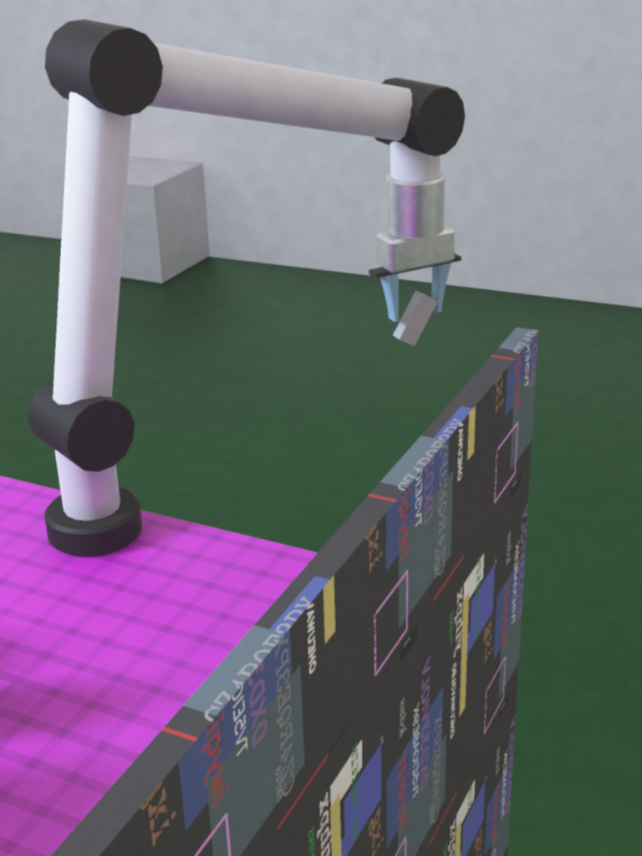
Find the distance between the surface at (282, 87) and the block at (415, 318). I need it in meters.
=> 0.4 metres or so.
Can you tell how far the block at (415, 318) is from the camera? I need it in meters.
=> I'd estimate 1.5 metres.
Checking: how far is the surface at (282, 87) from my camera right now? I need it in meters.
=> Approximately 1.2 metres.
